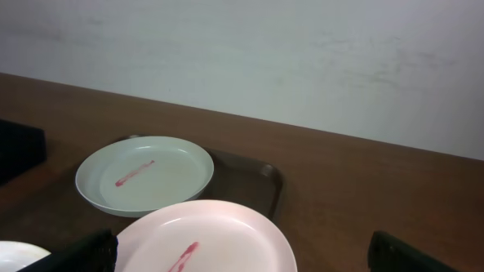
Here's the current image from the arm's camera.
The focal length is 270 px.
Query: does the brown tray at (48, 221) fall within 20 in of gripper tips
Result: yes
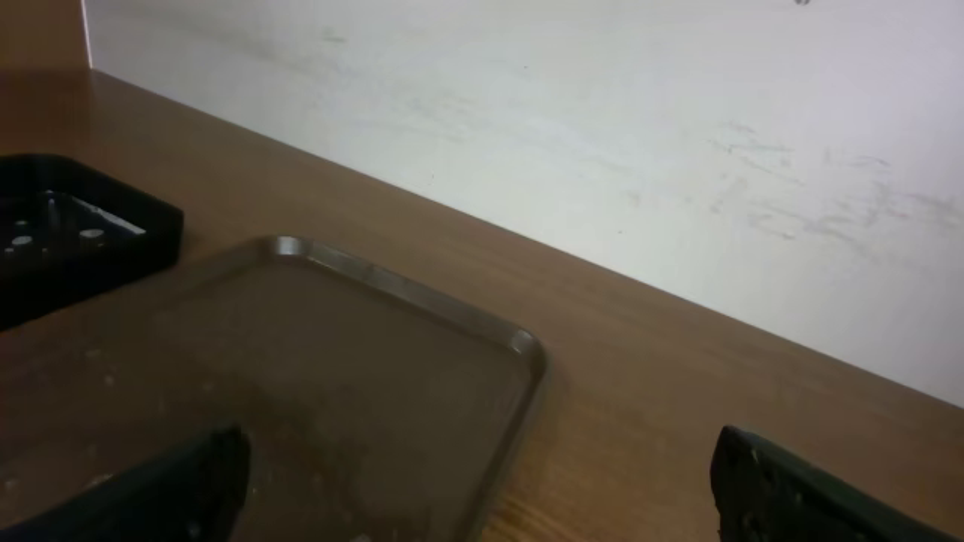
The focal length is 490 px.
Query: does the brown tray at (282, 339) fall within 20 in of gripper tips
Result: yes
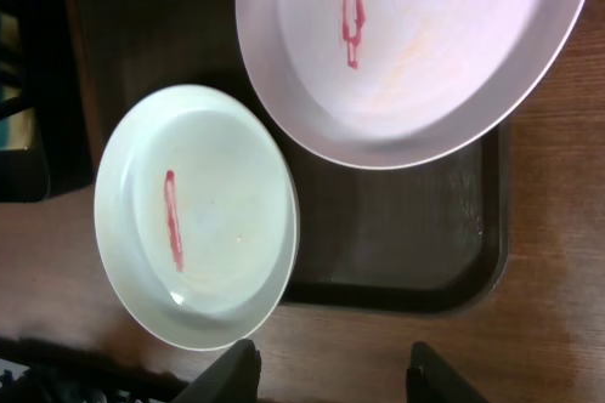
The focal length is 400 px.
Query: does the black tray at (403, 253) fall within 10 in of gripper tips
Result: yes
